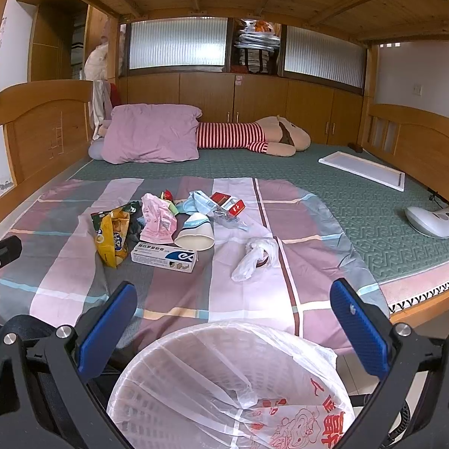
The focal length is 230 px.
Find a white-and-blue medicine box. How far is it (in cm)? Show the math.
Pixel: (164, 257)
Edges: (161, 268), (165, 245)
Apparent size = sqrt((165 - 161)**2 + (268 - 245)**2) = 23 px
Actual size ~ 4.8 cm
Distance = focal length * actual size / apparent size = 230 * 4.8 / 23 = 48.0 cm
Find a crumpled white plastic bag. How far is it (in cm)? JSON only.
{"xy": [254, 257], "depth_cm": 42.7}
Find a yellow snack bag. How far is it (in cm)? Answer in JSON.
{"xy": [111, 237], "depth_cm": 41.2}
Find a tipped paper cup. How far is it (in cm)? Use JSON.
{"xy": [196, 232], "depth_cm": 50.4}
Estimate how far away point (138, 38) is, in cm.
122.2
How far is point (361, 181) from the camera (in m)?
0.999
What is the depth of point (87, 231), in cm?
52.4
